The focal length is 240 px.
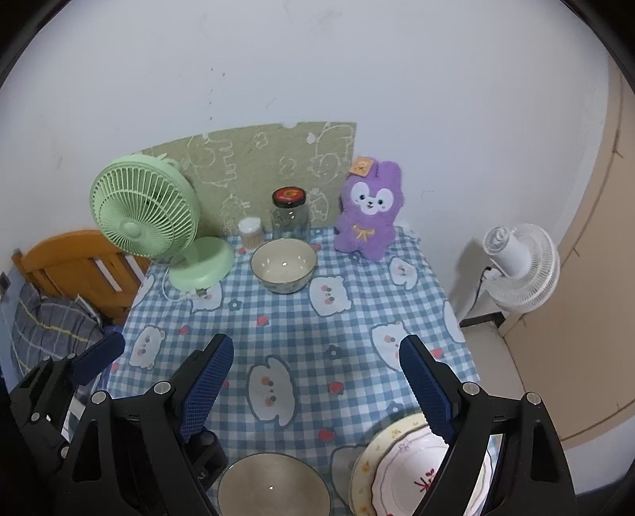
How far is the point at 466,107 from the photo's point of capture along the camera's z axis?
40.1 cm

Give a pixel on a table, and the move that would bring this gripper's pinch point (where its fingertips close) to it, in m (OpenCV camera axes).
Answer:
(357, 318), offset (0.077, 0.049, 0.318)

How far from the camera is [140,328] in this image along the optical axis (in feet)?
1.36

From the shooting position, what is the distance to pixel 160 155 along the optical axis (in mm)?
428

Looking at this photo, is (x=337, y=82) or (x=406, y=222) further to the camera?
(x=406, y=222)

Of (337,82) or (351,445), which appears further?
(337,82)

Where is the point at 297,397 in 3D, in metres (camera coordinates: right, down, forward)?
(-0.028, 0.195, 0.345)

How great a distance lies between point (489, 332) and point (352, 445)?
4.380 feet

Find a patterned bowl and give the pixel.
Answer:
(284, 264)

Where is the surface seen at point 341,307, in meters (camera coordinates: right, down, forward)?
(0.049, 0.066, 0.465)

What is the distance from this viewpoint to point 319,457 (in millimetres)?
277

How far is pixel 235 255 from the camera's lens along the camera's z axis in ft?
1.87

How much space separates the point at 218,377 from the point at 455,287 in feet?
3.35

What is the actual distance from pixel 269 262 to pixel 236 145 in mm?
266

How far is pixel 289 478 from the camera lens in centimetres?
21.1

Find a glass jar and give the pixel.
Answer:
(290,216)

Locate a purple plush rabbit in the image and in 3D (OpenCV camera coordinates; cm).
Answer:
(369, 214), at (11.3, -12.0, 49.5)

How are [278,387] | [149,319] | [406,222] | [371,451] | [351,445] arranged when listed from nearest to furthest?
1. [371,451]
2. [351,445]
3. [278,387]
4. [149,319]
5. [406,222]

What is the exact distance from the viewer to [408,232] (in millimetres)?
624

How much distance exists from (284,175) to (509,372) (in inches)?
58.43

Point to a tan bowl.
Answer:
(274, 486)

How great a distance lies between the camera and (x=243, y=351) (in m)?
0.40
